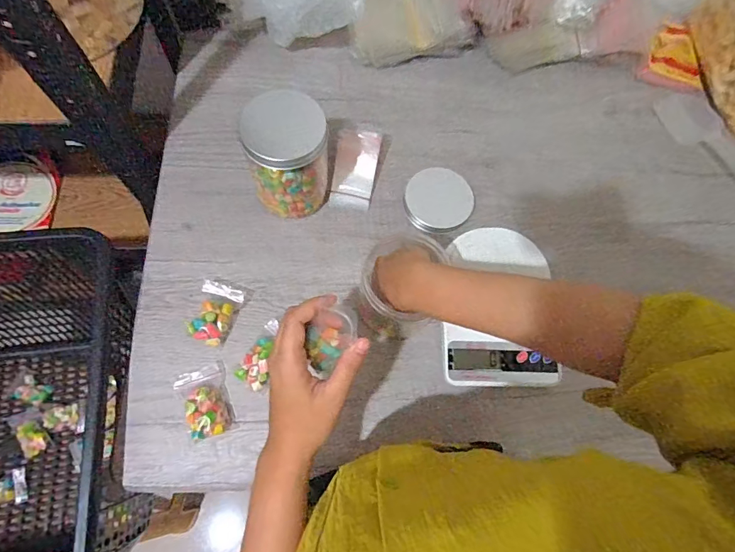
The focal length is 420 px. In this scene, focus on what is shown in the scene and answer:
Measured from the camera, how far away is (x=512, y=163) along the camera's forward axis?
23.73 inches

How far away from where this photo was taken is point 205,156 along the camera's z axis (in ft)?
1.820

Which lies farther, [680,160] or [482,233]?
[680,160]

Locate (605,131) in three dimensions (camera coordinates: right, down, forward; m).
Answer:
(0.346, -0.211, 0.632)

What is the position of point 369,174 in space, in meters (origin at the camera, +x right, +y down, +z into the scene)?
(0.002, -0.131, 0.544)

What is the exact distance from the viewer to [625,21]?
61.5 cm

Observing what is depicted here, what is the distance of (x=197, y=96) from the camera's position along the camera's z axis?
582 mm

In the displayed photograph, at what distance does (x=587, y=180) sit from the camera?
0.592 metres

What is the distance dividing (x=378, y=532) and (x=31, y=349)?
0.784 m

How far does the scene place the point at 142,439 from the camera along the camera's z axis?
43.2 centimetres

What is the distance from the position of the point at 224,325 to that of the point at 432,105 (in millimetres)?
417

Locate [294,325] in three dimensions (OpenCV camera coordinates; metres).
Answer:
(-0.056, 0.038, 0.319)

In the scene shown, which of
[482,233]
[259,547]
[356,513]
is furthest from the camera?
[482,233]

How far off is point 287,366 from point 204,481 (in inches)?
7.99

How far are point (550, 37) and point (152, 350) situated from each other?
0.669 m

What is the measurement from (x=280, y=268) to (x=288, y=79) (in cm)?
28.3

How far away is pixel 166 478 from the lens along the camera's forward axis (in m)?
0.423

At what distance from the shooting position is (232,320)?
47.6 cm

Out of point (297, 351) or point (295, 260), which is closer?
point (297, 351)

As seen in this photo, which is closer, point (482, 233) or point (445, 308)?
point (445, 308)

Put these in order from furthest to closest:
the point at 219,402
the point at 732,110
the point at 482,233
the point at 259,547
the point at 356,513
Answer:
the point at 732,110 > the point at 482,233 > the point at 219,402 > the point at 259,547 > the point at 356,513

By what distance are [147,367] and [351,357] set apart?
0.885 feet

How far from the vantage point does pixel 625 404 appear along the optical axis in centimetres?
28.0
